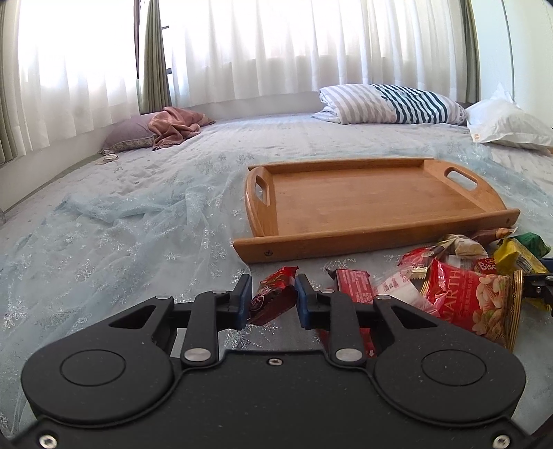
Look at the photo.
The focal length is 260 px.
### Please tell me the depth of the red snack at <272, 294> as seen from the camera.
Approximately 13.3 cm.

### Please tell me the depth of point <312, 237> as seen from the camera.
Approximately 23.2 cm.

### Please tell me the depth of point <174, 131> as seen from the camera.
Approximately 100.1 cm.

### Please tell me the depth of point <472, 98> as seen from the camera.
Approximately 136.9 cm.

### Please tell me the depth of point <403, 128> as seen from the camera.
Approximately 100.3 cm.

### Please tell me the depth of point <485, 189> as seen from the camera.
Approximately 28.8 cm.

